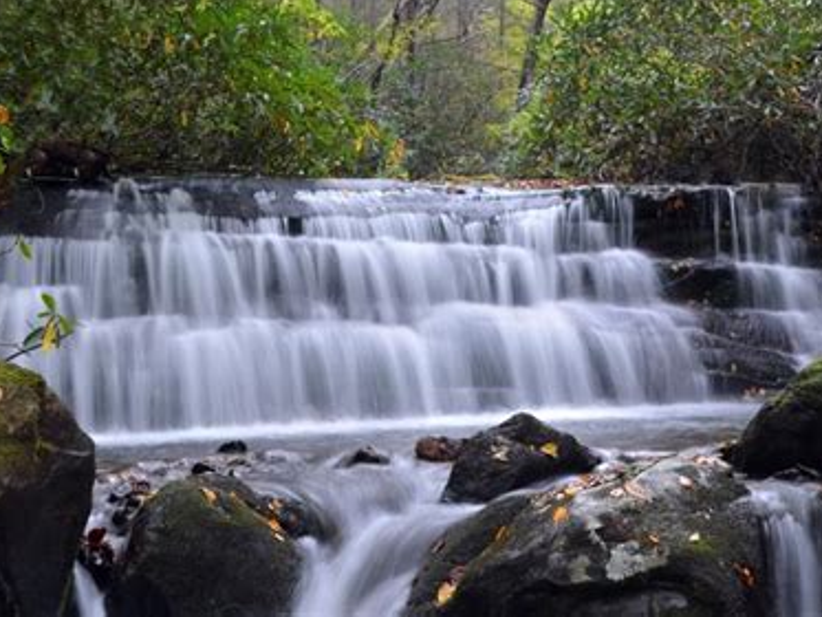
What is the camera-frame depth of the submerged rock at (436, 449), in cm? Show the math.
Opposite edges: (414, 446), (462, 449)
Physical size across the line of sight ~ 27.8 cm
Size in pixels = sqrt((462 - 414)**2 + (449 - 446)**2) = 48 px
Focal length ~ 1000 px
Depth = focal length * physical size / size in pixels = 1000 * 27.8 / 48 = 579.2 cm
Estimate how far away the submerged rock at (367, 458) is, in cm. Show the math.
Opposite edges: (336, 464), (390, 461)
Physical size across the line of sight ~ 31.1 cm
Size in pixels = sqrt((390 - 336)**2 + (464 - 461)**2) = 54 px
Depth = focal length * physical size / size in pixels = 1000 * 31.1 / 54 = 575.9 cm
